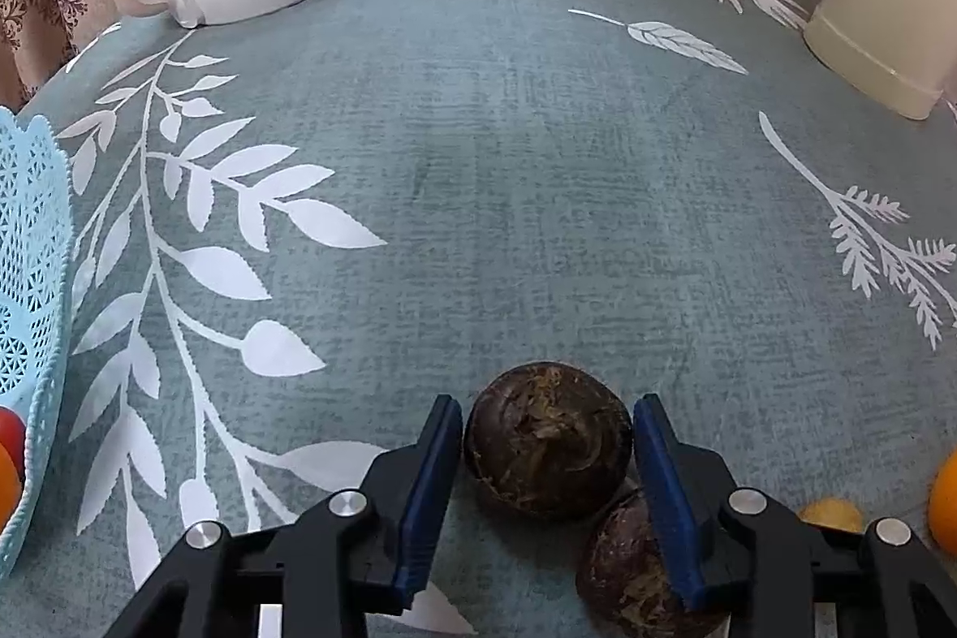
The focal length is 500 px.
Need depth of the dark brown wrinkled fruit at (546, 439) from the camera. The camera is 10.5 cm from the dark brown wrinkled fruit at (546, 439).
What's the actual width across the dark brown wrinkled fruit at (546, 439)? 3.8 cm, roughly.
